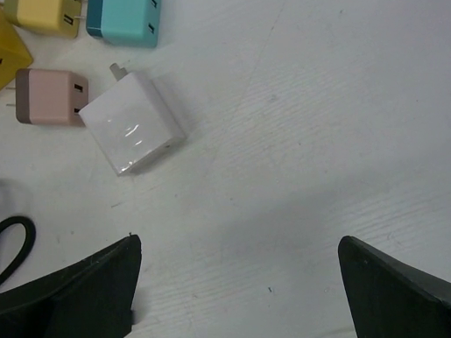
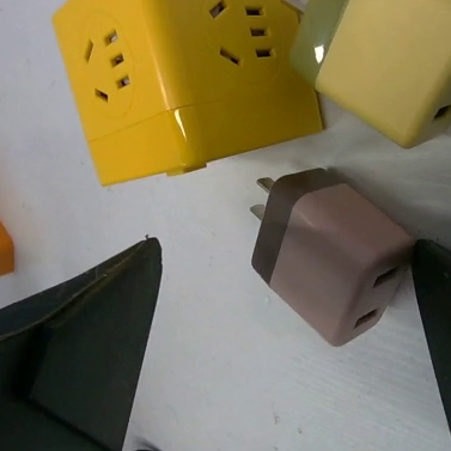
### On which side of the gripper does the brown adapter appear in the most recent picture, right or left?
right

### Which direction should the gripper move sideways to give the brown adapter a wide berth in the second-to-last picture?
right

